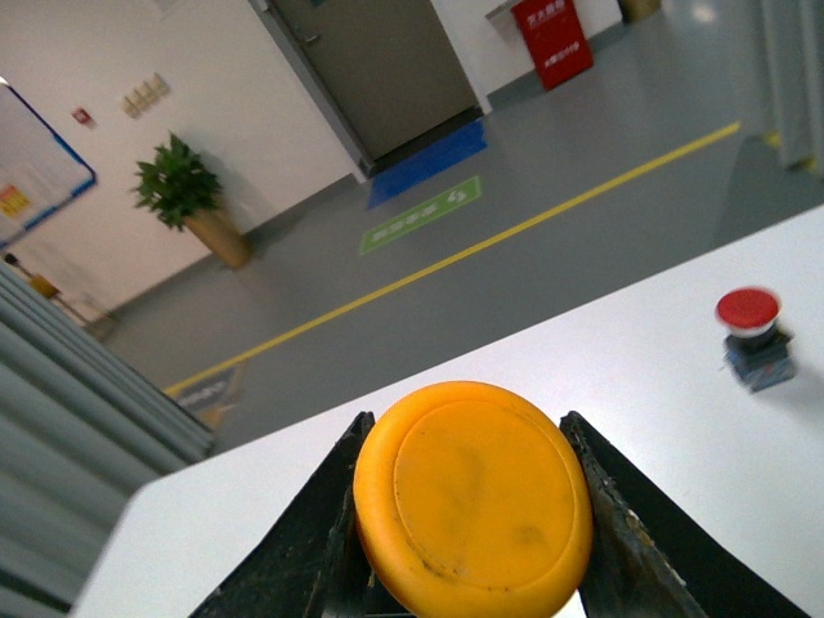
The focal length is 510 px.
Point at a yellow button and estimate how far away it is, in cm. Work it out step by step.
Pixel: (473, 498)
Edge pixels: (355, 500), (587, 500)
Size in the image = 587 − 355 = 232 px
Real size ≈ 3.6 cm
Depth = focal length × real size ÷ size in the image = 510 × 3.6 ÷ 232 = 7.9 cm
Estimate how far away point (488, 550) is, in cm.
7.2
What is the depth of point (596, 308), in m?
0.53
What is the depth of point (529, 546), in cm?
7.3
